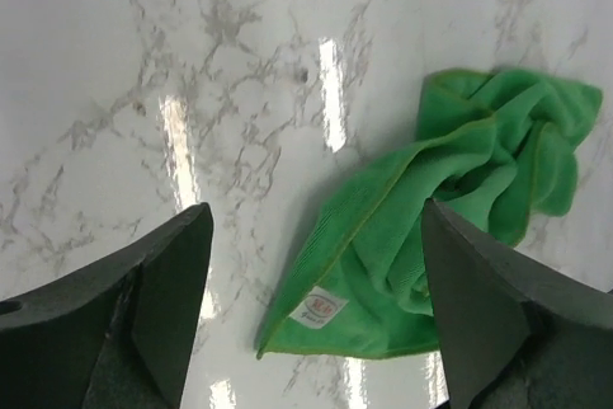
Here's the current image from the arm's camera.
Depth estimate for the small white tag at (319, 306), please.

12.1 in

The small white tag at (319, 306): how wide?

1.0 in

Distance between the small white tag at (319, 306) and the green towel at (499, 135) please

7.5 in

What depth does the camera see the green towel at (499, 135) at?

15.0 in

